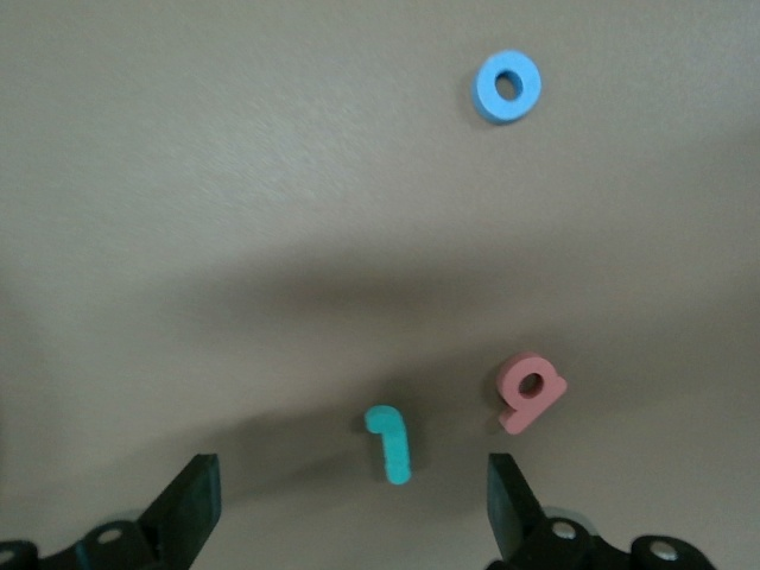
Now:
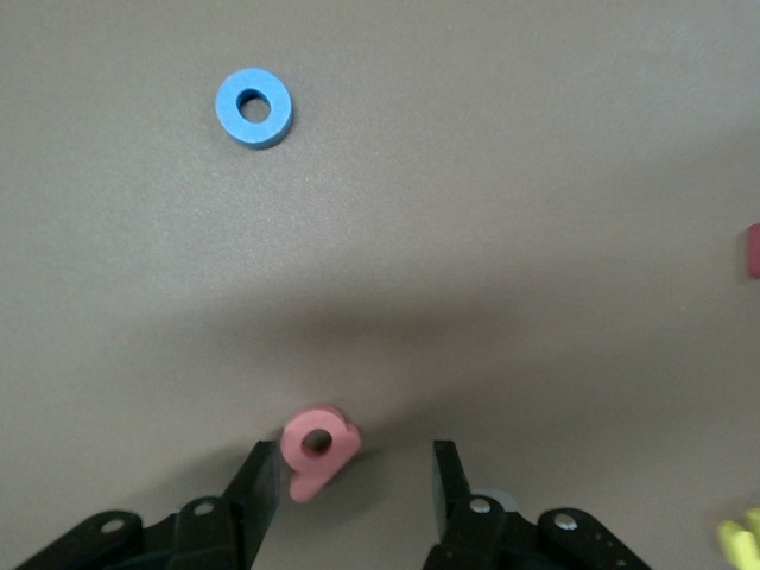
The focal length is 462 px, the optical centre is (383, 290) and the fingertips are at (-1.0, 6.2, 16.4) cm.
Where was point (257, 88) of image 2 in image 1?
[514, 70]
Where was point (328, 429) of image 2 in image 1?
[542, 374]
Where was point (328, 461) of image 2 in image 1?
[538, 402]
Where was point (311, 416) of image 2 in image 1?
[530, 361]
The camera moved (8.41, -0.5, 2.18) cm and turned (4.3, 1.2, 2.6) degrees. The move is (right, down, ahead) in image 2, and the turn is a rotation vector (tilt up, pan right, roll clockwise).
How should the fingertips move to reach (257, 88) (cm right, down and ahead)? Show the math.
In image 1: (514, 70)
Lens distortion: small
Corrected for the turn = (514, 70) rotated by (-4.3, -1.2, -2.6) degrees = (491, 107)
Parallax in x = 491 - 257 = 234 px
Pixels from centre = 491 - 383 = 108 px
Depth = (focal length × move right - pixels from centre × move ahead) / parallax = (462 × 8.41 - 108 × 2.18) / 234 = (3885.42 - 235.44) / 234 = 3649.98 / 234 = 15.6 cm
Right of the camera = (x - centre x) × depth / focal length = (257 - 383) × 15.6 / 462 = -4.3 cm
Down from the camera = (y - centre y) × depth / focal length = (88 - 290) × 15.6 / 462 = -6.8 cm
Offset = (right, down, depth) - fingertips = (-4.3, -6.8, 15.6) - (-1.0, 6.2, 16.4) = (-3.3, -13.0, -0.8) cm
Is that point where the fingertips would close? no
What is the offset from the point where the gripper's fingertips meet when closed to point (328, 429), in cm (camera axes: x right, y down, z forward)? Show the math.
In image 1: (542, 374)
Lens distortion: small
Corrected for the turn = (542, 374) rotated by (-4.3, -1.2, -2.6) degrees = (538, 402)
Parallax in x = 538 - 328 = 210 px
Pixels from centre = 538 - 383 = 155 px
Depth = (focal length × move right - pixels from centre × move ahead) / parallax = (462 × 8.41 - 155 × 2.18) / 210 = (3885.42 - 337.9) / 210 = 3547.52 / 210 = 16.9 cm
Right of the camera = (x - centre x) × depth / focal length = (328 - 383) × 16.9 / 462 = -2.0 cm
Down from the camera = (y - centre y) × depth / focal length = (429 - 290) × 16.9 / 462 = 5.1 cm
Offset = (right, down, depth) - fingertips = (-2.0, 5.1, 16.9) - (-1.0, 6.2, 16.4) = (-1.0, -1.1, 0.5) cm
Is that point where the fingertips would close? maybe
